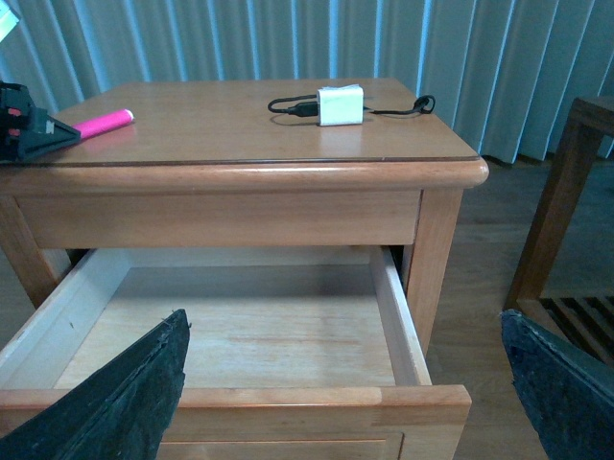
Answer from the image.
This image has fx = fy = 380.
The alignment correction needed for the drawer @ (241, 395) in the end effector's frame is 5.0 cm left and 13.8 cm down.
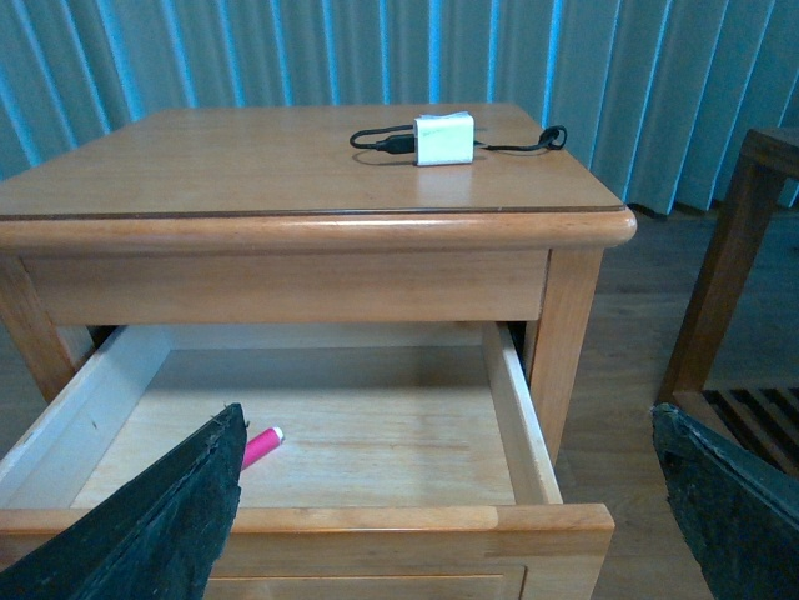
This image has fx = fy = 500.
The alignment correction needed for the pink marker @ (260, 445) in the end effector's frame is 12.3 cm left and 23.2 cm down.
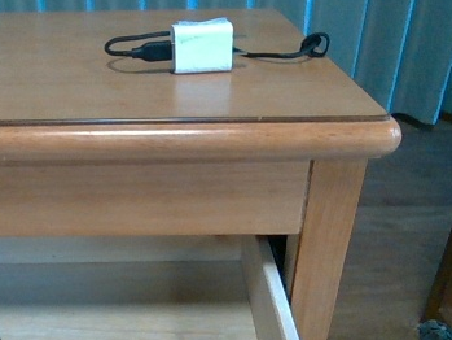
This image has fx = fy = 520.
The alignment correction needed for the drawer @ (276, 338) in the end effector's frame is 7.4 cm right and 18.2 cm down.
